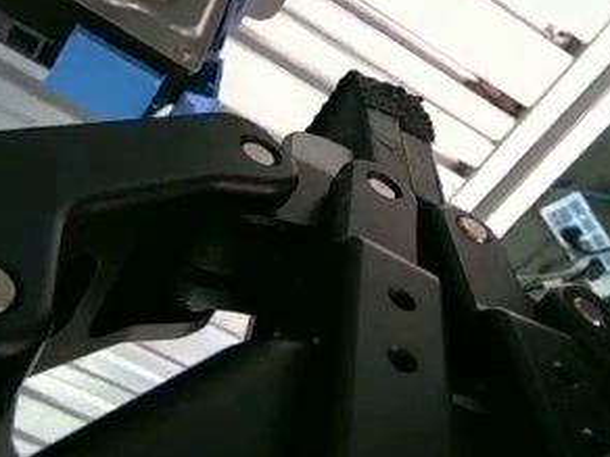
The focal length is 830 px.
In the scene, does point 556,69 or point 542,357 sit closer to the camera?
point 542,357

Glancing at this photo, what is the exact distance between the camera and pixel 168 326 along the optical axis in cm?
10.9

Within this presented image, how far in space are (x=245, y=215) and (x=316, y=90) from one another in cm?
29.0

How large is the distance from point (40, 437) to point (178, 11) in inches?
15.49

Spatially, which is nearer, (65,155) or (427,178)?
(65,155)

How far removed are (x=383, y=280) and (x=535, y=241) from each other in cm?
141.5

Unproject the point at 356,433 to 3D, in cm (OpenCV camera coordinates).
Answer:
(0.4, 1.7, 7.2)

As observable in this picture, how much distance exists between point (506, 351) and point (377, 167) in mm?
40

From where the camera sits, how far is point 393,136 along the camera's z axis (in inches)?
5.82

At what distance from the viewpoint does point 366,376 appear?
7.9 cm

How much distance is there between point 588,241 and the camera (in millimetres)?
1419

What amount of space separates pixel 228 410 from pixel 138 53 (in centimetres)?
15.3

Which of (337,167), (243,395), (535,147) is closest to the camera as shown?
(243,395)

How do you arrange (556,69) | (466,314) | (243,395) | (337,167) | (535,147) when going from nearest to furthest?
(243,395), (466,314), (337,167), (556,69), (535,147)

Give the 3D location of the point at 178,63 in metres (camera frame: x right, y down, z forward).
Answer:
(-0.033, -0.043, 0.215)

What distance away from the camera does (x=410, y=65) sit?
38.0 centimetres

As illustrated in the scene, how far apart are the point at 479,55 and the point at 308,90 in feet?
0.27

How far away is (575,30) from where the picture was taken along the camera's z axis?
36.5 centimetres

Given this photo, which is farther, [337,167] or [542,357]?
[337,167]

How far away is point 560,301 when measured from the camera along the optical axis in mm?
119

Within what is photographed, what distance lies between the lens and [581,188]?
1377mm

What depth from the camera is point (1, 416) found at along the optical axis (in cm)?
7.6

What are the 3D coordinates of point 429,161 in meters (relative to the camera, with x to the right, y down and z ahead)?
(0.022, -0.012, 0.147)
